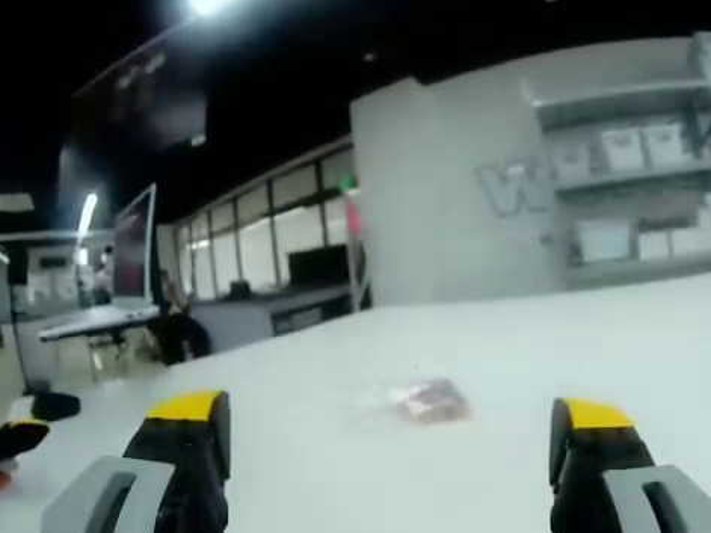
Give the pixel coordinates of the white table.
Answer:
[663, 361]

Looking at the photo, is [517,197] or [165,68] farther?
[517,197]

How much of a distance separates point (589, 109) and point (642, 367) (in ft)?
7.238

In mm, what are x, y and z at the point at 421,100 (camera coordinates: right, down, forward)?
(590, -1529, 2611)

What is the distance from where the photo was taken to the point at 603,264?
65.03 inches

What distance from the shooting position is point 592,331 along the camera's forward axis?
0.450m

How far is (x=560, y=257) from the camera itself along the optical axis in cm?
204.3

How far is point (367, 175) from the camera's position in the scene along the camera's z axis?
2.877 metres

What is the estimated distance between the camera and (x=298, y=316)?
239.1 centimetres

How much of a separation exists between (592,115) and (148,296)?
104.86 inches

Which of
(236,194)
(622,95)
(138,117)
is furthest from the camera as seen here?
(236,194)

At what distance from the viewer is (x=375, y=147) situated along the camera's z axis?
2.837 m

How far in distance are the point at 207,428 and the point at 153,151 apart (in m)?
0.661

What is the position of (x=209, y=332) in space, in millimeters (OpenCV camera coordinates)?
(-1343, 611, 2662)

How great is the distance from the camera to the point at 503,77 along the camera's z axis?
7.355ft

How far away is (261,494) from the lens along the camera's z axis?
0.660 ft

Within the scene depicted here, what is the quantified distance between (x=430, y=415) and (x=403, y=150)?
2.719 meters

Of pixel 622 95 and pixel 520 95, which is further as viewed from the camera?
pixel 520 95
